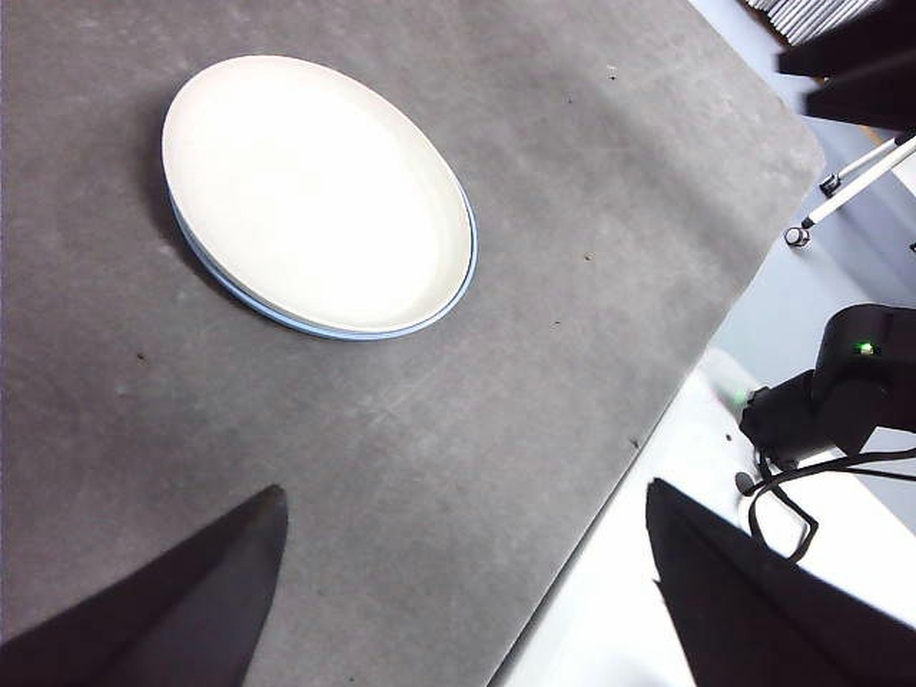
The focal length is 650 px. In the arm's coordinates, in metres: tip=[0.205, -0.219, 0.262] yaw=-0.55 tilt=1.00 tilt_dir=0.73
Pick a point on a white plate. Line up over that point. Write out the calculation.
White plate: at (314, 193)
Going straight down, the gripper lands at: (268, 666)
Error right in the image ≈ -0.020 m, ignoring height (the point only appears right of the landing spot because of the viewpoint)
Error up in the image ≈ 0.285 m
Image right, in the arm's axes = (cos(yaw), sin(yaw)) = (cos(-0.55), sin(-0.55)) = (0.853, -0.523)
Image up, in the arm's axes = (-sin(yaw), cos(yaw)) = (0.523, 0.853)
Move = error right * image right + error up * image up = -0.020 * (0.853, -0.523) + 0.285 * (0.523, 0.853) = (0.132, 0.254) m
Target = tip + move = (0.205, -0.219) + (0.132, 0.254) = (0.337, 0.035) m
Length of the move = sqrt(0.132^2 + 0.254^2) = 0.286 m
Lined up already (within 0.02 m)? 0.286 >= 0.02, so no
